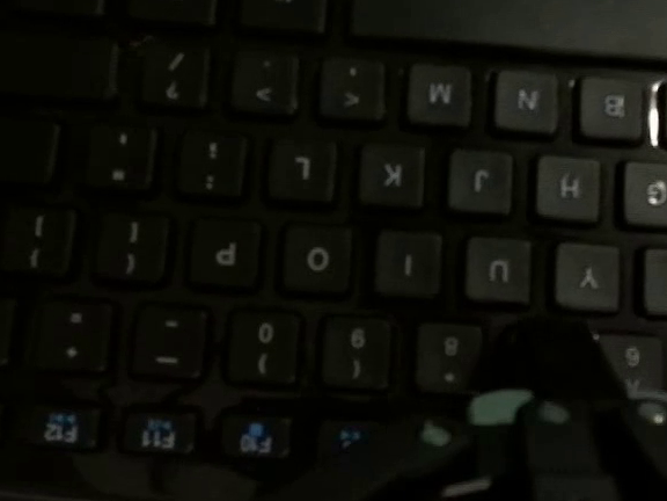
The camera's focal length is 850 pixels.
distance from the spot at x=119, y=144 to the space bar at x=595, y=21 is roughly 0.107 m
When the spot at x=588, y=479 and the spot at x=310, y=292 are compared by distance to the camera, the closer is the spot at x=588, y=479.
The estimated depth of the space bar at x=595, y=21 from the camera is 0.188 m.
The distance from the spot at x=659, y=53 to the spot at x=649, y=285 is 0.052 m.
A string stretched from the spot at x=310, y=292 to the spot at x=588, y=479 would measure 0.086 m.
